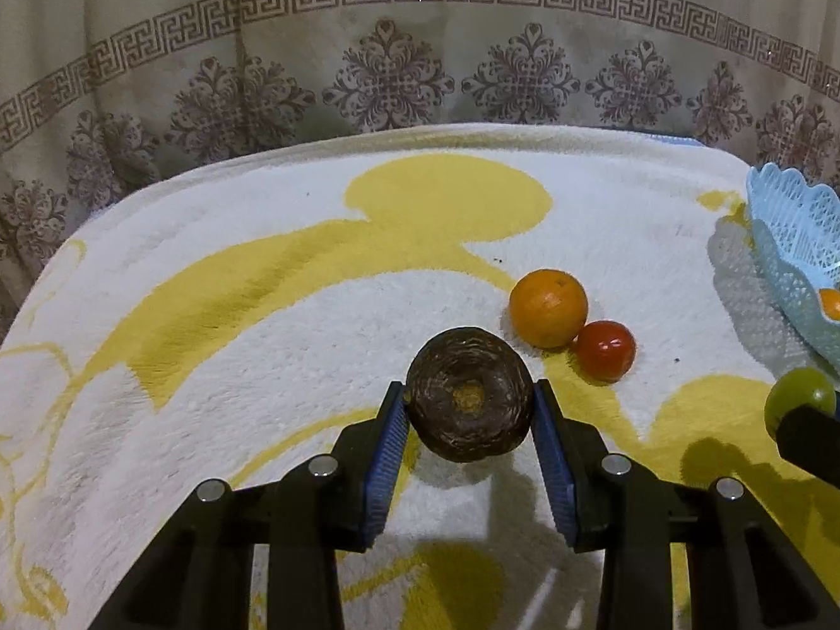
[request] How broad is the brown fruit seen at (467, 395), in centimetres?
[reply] About 4 cm across.
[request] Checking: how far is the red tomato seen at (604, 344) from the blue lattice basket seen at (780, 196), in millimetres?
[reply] Roughly 237 mm in a straight line.
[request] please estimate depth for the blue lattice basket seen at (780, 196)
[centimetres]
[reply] Looks like 24 cm.
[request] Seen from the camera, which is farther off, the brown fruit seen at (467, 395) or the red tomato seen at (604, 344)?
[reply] The red tomato is further.
